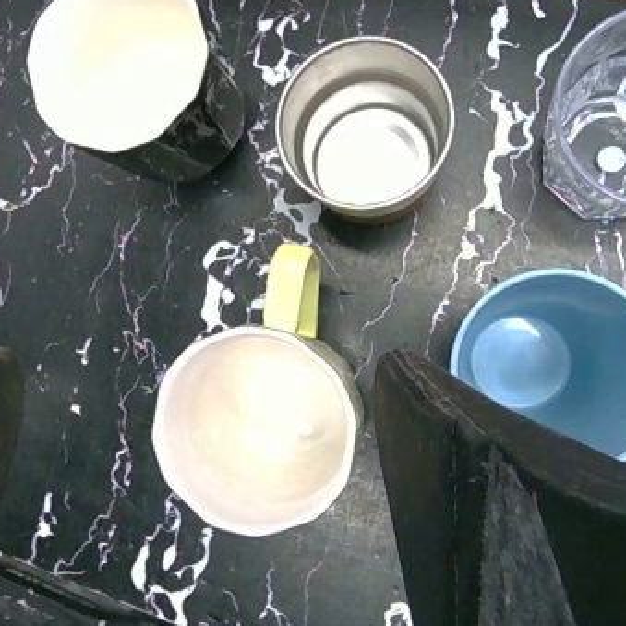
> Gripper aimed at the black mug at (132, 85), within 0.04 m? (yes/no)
No
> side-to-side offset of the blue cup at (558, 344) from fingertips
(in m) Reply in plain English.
The arm's lateral step to align the jaws with the blue cup at (558, 344) is 0.171 m to the right.
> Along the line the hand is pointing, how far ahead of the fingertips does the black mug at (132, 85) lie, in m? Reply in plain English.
To be level with the black mug at (132, 85), the gripper must still advance 0.184 m.
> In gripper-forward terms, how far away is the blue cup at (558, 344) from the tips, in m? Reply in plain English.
Counting only the direction the gripper points, the blue cup at (558, 344) is ahead of the jaw tips by 0.122 m.
